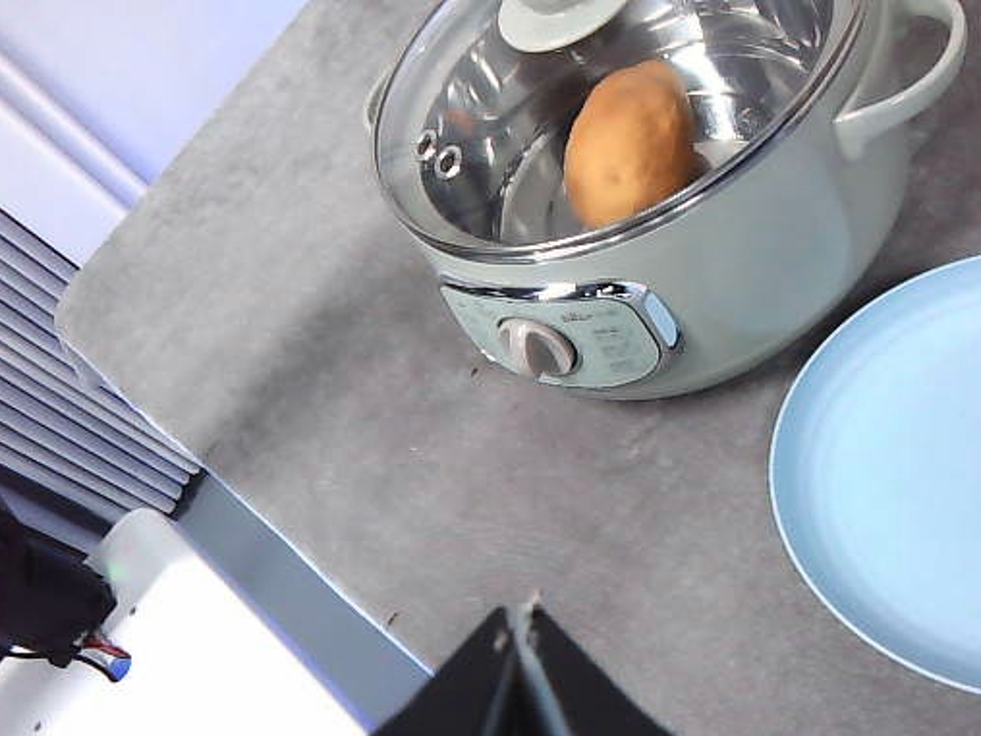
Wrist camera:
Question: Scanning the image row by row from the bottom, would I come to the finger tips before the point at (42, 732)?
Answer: No

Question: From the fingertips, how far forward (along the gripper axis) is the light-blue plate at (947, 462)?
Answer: Around 23.6 centimeters

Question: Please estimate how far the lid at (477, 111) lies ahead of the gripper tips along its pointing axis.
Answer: Around 40.1 centimeters

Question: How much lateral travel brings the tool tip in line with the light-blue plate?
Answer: 18.6 centimeters right

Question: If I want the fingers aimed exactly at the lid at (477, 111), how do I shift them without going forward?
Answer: 2.1 centimeters left, 7.8 centimeters up

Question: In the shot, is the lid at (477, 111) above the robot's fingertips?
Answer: Yes

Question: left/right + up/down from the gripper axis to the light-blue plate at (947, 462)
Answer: 18.6 centimeters right, 6.5 centimeters down

